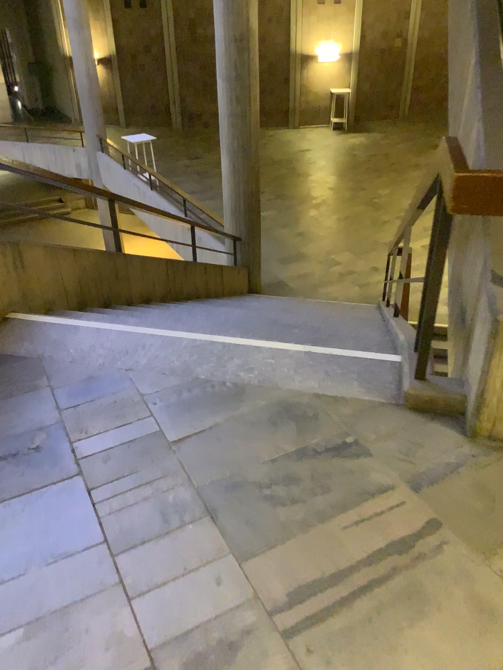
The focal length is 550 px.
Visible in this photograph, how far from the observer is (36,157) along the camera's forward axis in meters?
3.26

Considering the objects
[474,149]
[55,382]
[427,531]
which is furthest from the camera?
[474,149]

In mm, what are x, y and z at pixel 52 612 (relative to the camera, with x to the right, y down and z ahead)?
(-512, 737, 1432)

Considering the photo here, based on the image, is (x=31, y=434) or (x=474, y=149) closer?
(x=31, y=434)

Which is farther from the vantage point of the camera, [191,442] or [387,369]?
[387,369]

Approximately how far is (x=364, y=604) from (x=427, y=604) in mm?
161

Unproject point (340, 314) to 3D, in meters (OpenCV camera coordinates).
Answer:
(0.62, -0.09, 3.83)

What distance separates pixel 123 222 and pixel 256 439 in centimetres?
272

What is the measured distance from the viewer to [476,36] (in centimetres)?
272

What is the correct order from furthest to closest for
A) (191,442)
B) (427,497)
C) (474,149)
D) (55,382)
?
(474,149) > (55,382) > (191,442) > (427,497)

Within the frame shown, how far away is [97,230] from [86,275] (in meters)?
0.35

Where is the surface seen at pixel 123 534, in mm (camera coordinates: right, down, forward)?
(-374, 606, 1627)

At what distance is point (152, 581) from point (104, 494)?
0.36 meters

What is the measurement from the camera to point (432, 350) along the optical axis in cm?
235

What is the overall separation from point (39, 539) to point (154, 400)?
0.68m

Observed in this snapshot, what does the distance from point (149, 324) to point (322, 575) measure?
5.48 ft

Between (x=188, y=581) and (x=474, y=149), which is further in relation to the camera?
(x=474, y=149)

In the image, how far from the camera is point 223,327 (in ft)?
9.84

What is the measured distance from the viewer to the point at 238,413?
210 centimetres

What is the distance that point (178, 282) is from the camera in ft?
15.4

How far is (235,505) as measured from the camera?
67.6 inches

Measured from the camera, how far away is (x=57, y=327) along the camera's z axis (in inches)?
105

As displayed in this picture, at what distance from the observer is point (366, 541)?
5.24 ft
